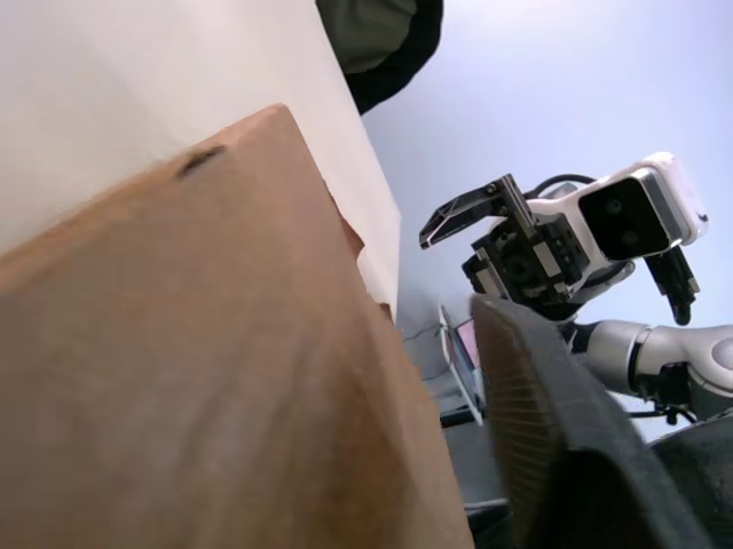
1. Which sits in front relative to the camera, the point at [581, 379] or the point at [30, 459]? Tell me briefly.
The point at [581, 379] is closer to the camera.
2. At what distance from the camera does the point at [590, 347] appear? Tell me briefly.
That's 394 mm.
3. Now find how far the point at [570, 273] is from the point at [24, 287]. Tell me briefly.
roughly 231 mm
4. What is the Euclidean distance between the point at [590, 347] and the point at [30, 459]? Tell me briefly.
My estimate is 402 mm.
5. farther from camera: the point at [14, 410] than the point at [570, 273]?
No
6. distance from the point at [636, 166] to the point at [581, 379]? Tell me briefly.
My estimate is 201 mm.
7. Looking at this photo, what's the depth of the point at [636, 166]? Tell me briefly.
Looks like 223 mm.
